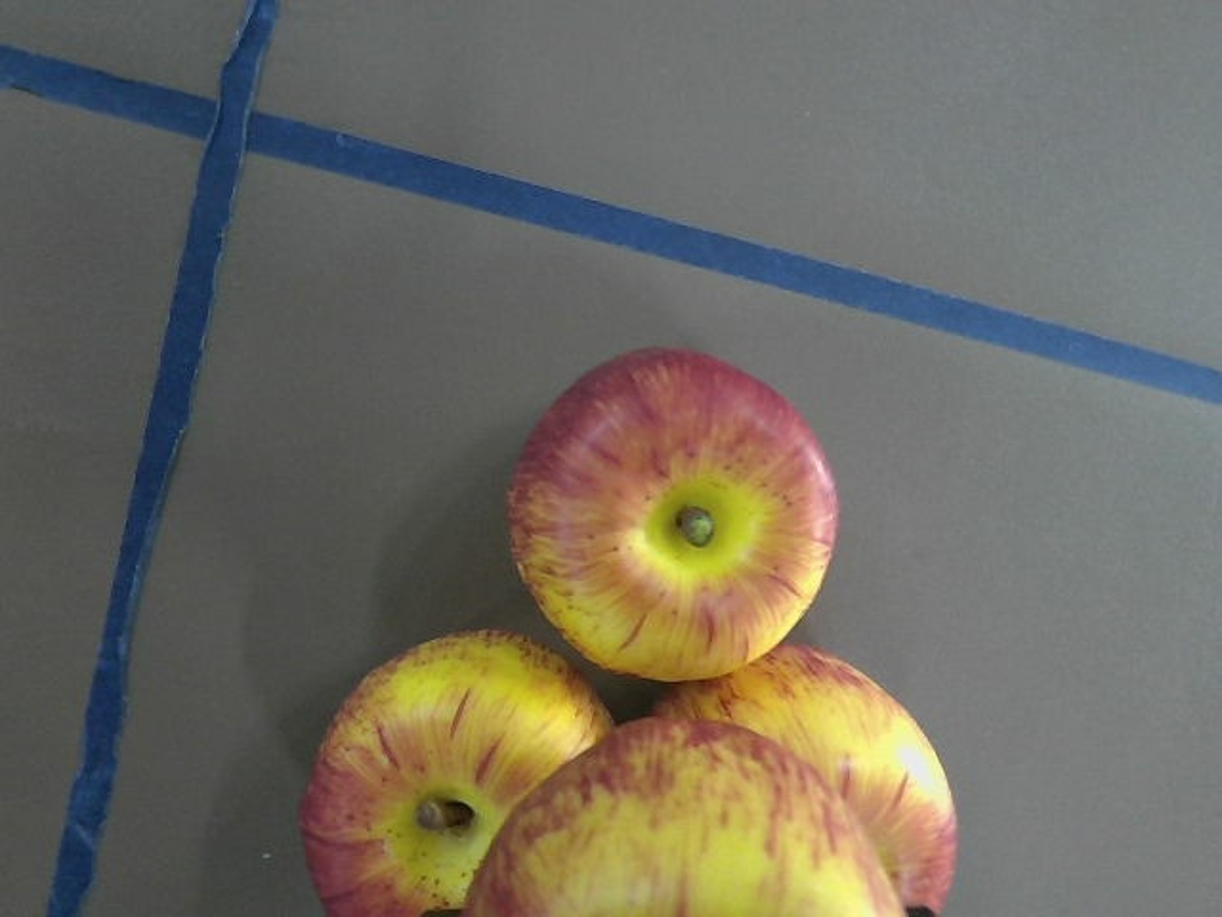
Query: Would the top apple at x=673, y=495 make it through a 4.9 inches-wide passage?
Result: yes
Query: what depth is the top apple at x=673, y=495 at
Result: approx. 17.4 centimetres
